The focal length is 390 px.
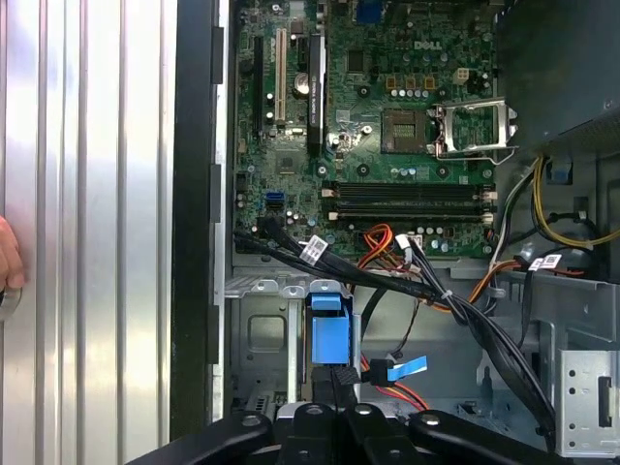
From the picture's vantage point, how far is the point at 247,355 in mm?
371

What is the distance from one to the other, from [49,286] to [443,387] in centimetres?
40.2

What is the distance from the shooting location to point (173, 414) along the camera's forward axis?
0.658 ft

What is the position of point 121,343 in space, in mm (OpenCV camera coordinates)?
(-184, 105, 377)

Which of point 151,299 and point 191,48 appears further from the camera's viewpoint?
point 151,299

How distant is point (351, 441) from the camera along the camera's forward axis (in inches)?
4.02

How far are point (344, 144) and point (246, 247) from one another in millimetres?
133

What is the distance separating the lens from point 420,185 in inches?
14.03

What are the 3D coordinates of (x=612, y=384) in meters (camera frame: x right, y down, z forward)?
(0.174, 0.084, 0.217)

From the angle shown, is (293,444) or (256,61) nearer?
(293,444)

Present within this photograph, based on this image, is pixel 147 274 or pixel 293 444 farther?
pixel 147 274

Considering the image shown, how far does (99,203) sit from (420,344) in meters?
0.347

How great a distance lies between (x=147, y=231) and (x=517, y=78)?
1.221 feet

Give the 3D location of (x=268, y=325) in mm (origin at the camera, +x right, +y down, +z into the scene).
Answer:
(-38, 86, 372)

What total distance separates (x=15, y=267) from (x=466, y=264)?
1.418ft

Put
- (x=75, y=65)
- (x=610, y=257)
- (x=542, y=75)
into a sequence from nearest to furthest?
1. (x=542, y=75)
2. (x=610, y=257)
3. (x=75, y=65)

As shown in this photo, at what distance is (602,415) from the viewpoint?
21.7 centimetres

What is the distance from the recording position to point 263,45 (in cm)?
36.0

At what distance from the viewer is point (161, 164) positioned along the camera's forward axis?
38.0 centimetres

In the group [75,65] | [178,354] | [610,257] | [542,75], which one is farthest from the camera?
[75,65]

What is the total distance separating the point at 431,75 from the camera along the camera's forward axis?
1.198 feet

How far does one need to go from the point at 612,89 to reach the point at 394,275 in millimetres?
186

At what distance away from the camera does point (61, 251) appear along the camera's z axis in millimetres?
377
